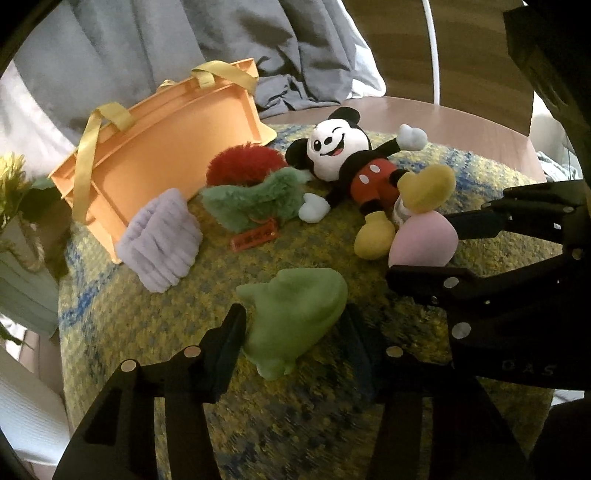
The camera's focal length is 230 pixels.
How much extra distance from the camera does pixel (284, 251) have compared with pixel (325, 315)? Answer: 76 millimeters
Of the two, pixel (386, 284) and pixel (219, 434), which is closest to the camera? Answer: pixel (219, 434)
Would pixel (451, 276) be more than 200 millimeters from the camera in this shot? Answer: nope
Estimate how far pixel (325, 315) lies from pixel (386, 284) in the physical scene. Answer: 60 millimeters
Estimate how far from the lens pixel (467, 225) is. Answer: 110 millimeters
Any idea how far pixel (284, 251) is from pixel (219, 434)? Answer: 131 millimeters
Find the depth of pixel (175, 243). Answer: 162 millimeters
